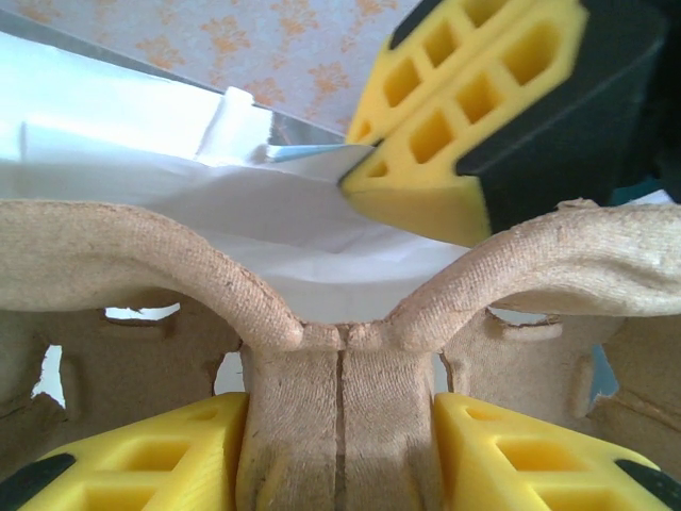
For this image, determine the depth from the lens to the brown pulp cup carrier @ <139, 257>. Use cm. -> 6.3 centimeters
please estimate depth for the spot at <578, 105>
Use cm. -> 7.3 centimeters
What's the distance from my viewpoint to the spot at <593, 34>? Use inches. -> 2.9 inches
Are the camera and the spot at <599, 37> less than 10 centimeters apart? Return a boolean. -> True
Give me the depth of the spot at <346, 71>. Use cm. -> 55.7 centimeters
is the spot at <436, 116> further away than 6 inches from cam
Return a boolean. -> False
